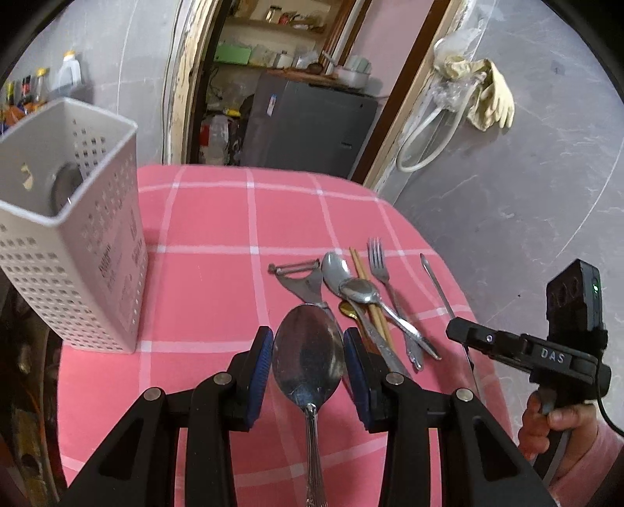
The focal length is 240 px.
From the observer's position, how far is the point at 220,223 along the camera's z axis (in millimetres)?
260

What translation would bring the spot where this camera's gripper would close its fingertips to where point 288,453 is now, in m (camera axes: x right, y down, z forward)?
(-0.014, 0.094, 0.004)

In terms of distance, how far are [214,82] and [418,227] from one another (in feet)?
5.754

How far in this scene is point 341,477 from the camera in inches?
5.03

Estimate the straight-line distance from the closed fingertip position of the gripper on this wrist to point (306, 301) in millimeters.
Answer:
103

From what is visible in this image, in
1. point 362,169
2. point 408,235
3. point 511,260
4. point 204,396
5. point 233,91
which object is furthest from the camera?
point 233,91

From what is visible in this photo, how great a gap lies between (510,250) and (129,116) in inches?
43.58

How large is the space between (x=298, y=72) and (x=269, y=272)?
1189 millimetres

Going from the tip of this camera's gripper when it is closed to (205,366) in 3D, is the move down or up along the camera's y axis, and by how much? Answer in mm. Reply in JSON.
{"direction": "down", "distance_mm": 39}

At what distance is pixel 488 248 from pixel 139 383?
2.670 ft

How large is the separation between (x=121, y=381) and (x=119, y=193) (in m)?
0.137

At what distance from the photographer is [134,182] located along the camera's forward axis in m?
0.137

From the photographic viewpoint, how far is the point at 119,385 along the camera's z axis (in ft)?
0.413

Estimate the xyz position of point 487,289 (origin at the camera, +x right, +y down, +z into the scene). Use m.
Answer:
(0.541, 0.052, 0.577)

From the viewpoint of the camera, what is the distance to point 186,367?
0.521 feet

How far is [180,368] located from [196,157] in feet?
5.051

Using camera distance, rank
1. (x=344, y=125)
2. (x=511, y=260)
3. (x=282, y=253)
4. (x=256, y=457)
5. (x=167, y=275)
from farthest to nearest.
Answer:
(x=344, y=125) → (x=511, y=260) → (x=282, y=253) → (x=167, y=275) → (x=256, y=457)

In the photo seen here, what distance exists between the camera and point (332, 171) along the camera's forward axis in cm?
120.8

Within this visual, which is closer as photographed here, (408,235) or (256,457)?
(256,457)

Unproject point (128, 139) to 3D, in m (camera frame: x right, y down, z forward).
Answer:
(-0.113, -0.084, 0.102)

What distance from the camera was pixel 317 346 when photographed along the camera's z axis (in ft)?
0.363

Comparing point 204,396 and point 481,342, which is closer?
point 204,396

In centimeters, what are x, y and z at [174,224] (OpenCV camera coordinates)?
(-15.0, -5.3, 23.8)

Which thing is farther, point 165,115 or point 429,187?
point 429,187

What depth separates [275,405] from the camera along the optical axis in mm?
162

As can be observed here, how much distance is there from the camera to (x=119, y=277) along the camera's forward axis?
0.126 m

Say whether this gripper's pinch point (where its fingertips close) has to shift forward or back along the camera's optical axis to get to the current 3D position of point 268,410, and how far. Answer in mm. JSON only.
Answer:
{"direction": "forward", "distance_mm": 27}
